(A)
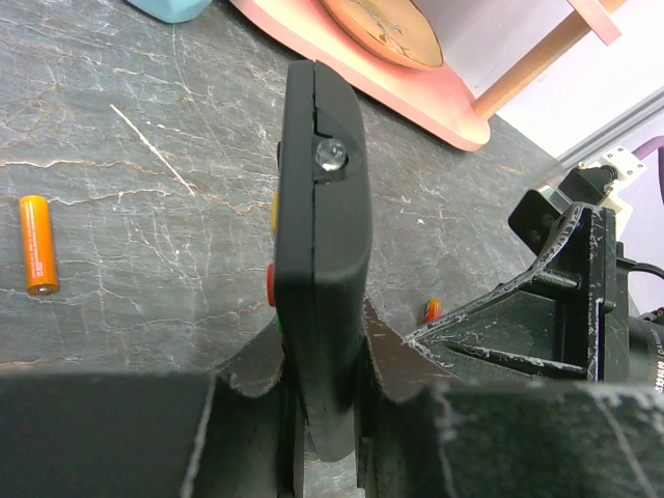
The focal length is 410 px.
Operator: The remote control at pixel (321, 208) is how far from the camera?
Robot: 6.2 centimeters.
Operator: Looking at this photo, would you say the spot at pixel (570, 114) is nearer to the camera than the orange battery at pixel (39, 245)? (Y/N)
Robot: N.
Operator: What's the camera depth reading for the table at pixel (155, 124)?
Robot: 24.3 centimeters.
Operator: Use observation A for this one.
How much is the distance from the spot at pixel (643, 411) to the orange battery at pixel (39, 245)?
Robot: 19.7 centimeters.
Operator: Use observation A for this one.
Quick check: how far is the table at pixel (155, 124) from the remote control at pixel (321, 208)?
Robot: 22.2 centimeters.
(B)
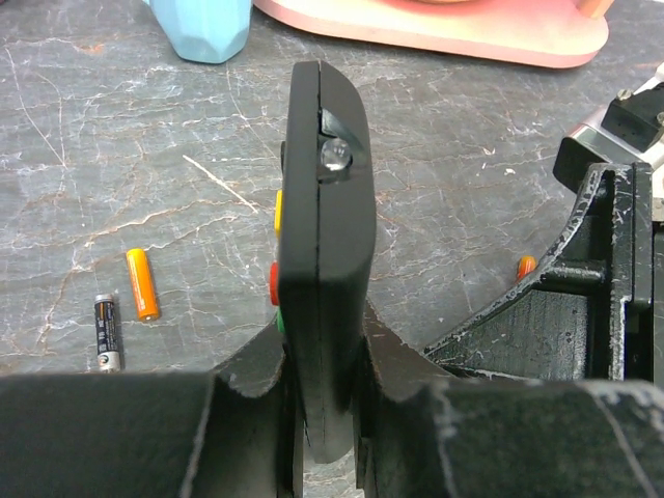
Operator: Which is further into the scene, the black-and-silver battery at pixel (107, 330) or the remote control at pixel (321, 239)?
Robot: The black-and-silver battery.
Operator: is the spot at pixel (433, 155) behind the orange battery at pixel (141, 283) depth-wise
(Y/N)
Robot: Y.
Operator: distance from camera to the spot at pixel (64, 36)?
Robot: 32.2 centimeters.
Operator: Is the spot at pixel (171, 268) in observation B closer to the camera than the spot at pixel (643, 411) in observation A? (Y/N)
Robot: N.
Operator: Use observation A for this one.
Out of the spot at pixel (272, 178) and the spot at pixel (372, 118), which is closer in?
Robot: The spot at pixel (272, 178).
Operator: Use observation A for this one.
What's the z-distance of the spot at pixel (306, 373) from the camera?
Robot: 8.2 centimeters.
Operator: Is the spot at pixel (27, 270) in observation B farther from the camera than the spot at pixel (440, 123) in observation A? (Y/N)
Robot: N.
